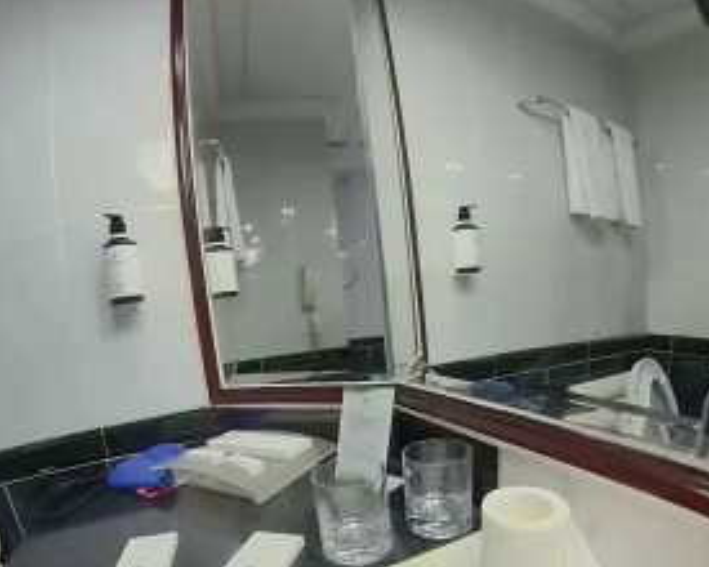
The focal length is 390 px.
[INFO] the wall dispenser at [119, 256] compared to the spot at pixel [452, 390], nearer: The spot at pixel [452, 390]
